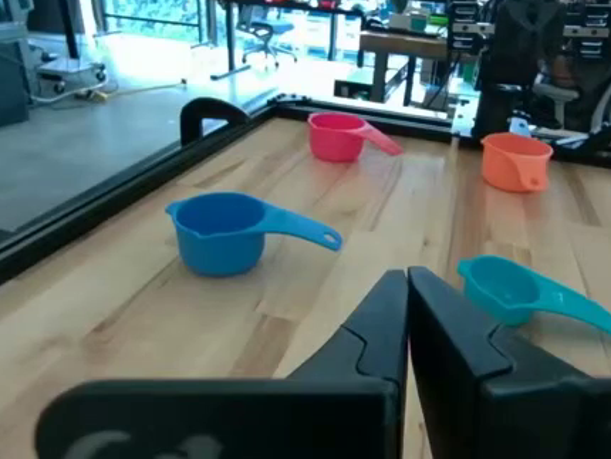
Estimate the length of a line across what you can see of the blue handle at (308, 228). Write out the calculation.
Physical span ≈ 6.6 cm
Endpoints: (265, 218), (342, 237)
Span in the image = √((342 - 265)² + (237 - 218)²) = 79 px
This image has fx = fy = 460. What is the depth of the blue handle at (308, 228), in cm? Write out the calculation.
Distance = focal length · physical span / span in the image = 460 · 6.6 / 79 = 38.4 cm
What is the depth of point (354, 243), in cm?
44.4
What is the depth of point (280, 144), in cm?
68.4
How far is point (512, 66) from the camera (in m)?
0.669
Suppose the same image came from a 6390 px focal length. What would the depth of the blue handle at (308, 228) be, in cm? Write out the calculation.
Distance = focal length · physical span / span in the image = 6390 · 6.6 / 79 = 533.8 cm
